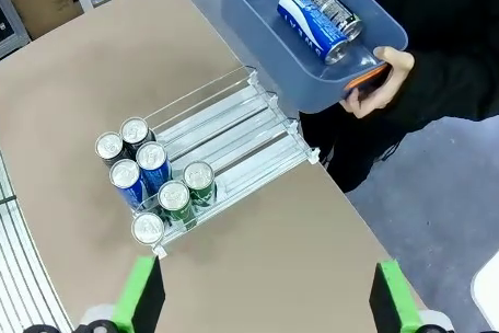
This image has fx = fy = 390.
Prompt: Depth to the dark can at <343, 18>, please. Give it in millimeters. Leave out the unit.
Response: 593

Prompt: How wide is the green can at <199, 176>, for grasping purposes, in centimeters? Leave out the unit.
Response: 4.7

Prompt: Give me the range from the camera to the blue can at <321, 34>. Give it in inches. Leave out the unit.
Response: 22.6

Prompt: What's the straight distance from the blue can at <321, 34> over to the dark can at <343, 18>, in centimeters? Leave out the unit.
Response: 5.6

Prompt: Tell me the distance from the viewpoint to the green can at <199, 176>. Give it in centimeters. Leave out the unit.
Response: 63.8

